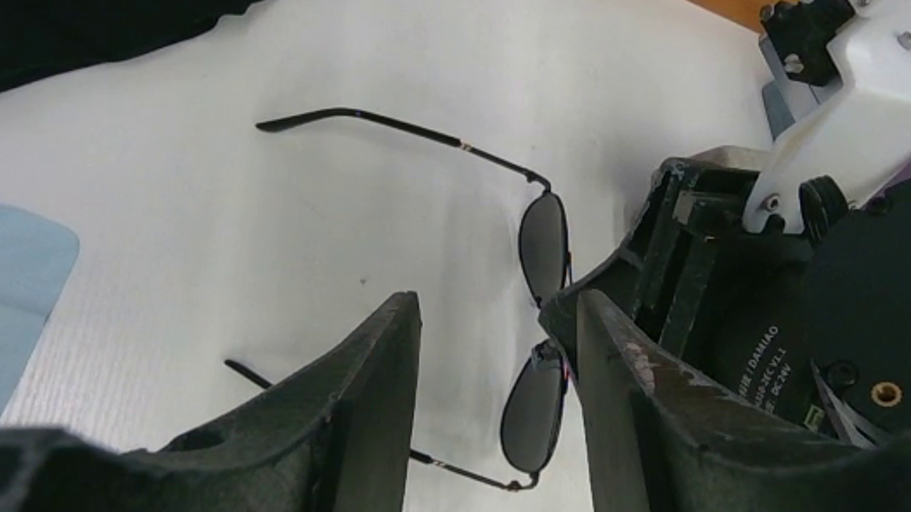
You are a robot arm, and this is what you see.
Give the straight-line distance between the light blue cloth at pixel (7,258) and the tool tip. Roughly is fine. 9 in.
